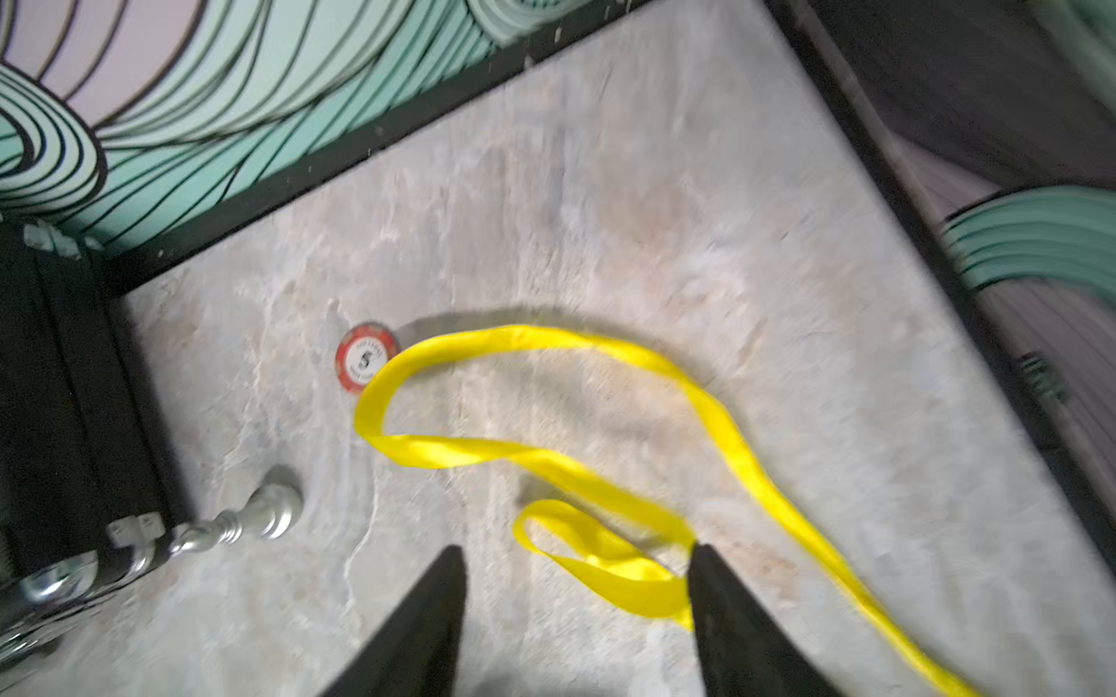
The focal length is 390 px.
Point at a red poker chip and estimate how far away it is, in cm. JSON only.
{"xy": [365, 359], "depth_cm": 24.1}
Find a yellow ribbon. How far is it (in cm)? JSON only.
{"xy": [542, 457], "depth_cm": 22.1}
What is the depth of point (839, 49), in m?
0.243
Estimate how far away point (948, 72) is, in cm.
21.3
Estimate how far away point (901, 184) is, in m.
0.235
